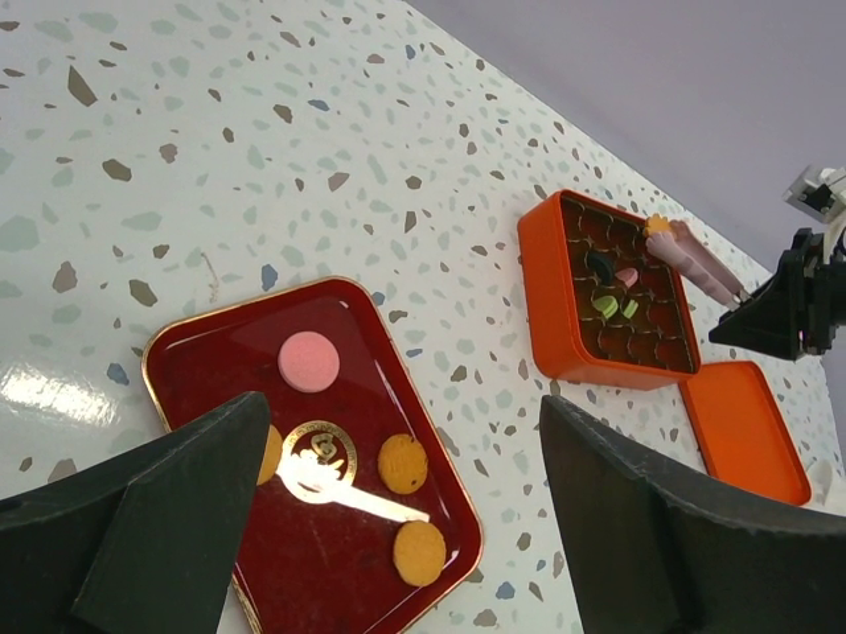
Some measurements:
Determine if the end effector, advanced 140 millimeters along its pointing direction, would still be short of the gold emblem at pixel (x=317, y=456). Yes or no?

No.

